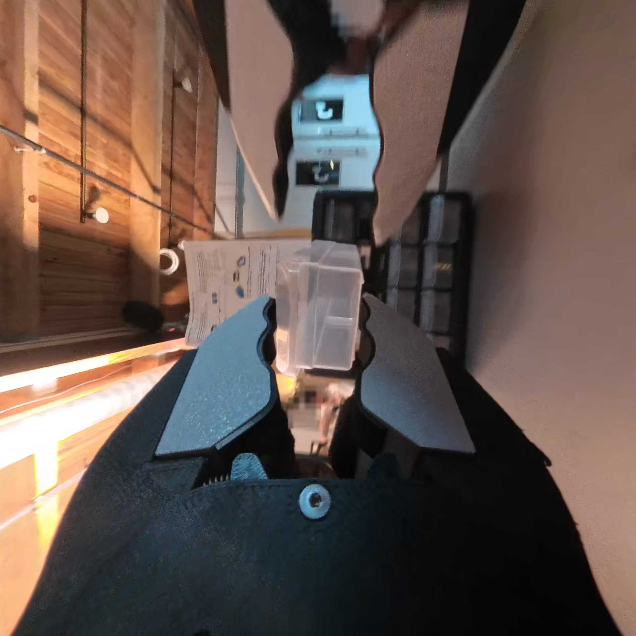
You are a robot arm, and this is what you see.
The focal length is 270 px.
The direct distance between pixel (561, 331) and the black cabinet at pixel (444, 272) works out to 180 mm.
From the viewpoint of this photo, the black cabinet at pixel (444, 272) is 361 mm away.
The pale worktop at pixel (550, 240) is at a depth of 213 mm.
Measured from the camera, pixel (161, 402) is 73 mm away.
